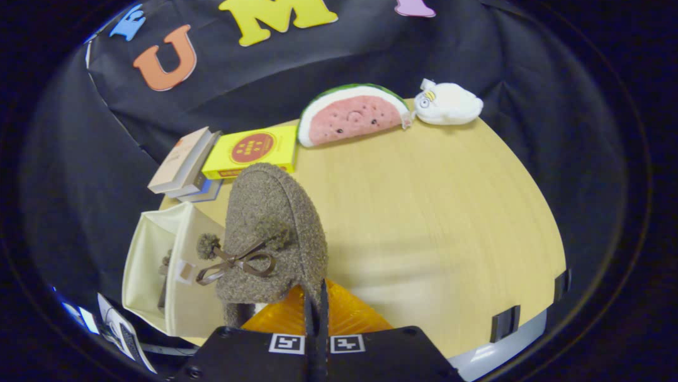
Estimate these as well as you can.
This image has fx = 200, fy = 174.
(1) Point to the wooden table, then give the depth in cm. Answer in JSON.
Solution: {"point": [439, 226], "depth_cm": 33.7}
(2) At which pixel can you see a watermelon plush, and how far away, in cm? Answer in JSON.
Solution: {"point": [353, 115], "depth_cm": 45.6}
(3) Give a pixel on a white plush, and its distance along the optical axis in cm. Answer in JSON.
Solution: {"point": [447, 104], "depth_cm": 40.4}
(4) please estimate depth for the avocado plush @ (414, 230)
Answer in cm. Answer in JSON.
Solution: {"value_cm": null}
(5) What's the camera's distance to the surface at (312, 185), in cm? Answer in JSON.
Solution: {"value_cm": 44.9}
